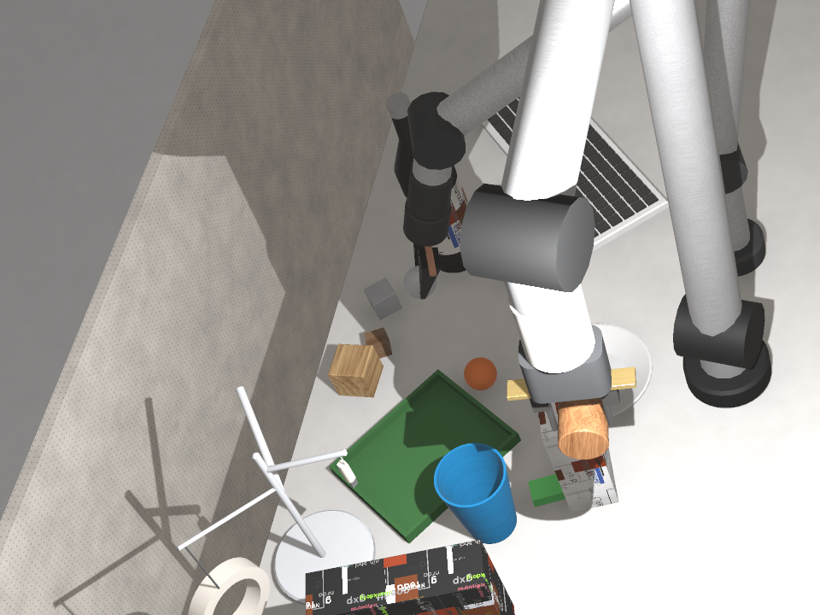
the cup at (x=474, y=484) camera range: 1.84 m
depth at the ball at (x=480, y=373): 1.94 m
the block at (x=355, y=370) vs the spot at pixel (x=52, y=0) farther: The spot at pixel (x=52, y=0)
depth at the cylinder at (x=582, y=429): 1.43 m
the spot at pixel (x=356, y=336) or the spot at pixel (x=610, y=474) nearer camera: The spot at pixel (x=610, y=474)
